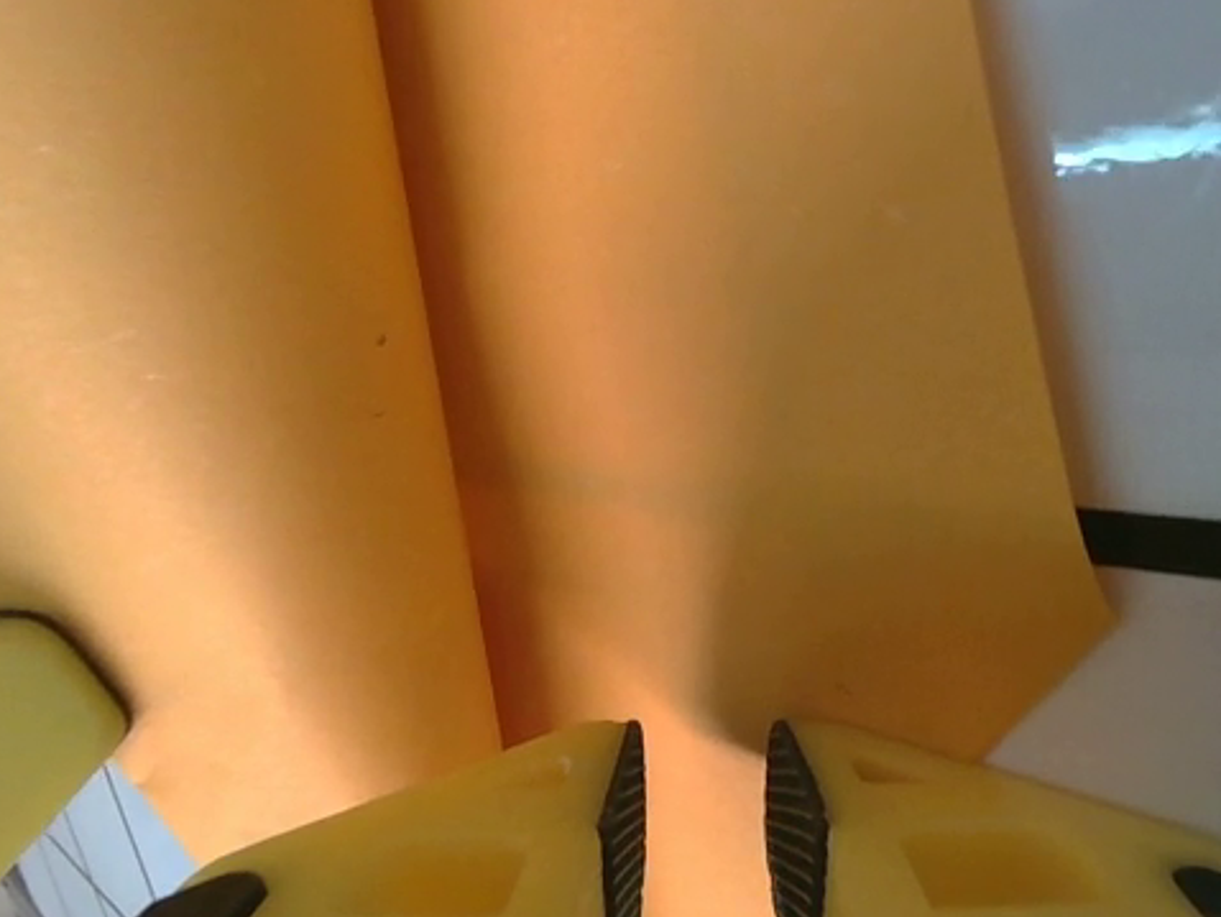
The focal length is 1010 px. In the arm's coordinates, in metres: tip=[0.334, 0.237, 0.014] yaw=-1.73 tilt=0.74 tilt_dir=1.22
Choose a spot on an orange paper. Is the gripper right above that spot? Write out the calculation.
Orange paper: at (644, 284)
Going straight down, the gripper lands at: (739, 751)
Error right in the image ≈ -0.007 m
Error up in the image ≈ 0.044 m
Image right, in the arm's axes = (cos(yaw), sin(yaw)) = (cos(-1.73), sin(-1.73)) = (-0.159, -0.987)
Image up, in the arm's axes = (-sin(yaw), cos(yaw)) = (0.987, -0.159)
Move = error right · image right + error up · image up = -0.007 · (-0.159, -0.987) + 0.044 · (0.987, -0.159) = (0.045, 0.000) m
Goal = tip + move = (0.334, 0.237) + (0.045, 0.000) = (0.379, 0.237) m
Length of the move = √(0.045² + 0.000²) = 0.045 m
Lined up (within 0.02 m)? 0.045 ≥ 0.02, so no
